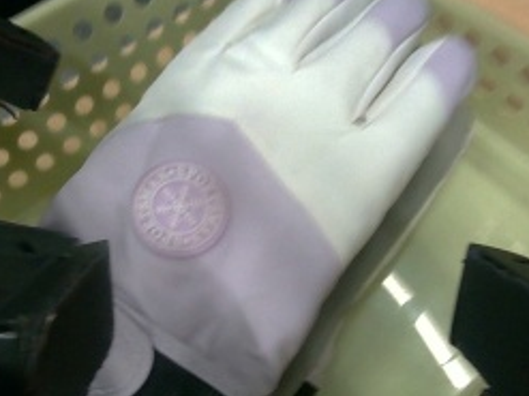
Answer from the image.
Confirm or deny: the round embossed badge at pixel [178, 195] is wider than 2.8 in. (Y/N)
N
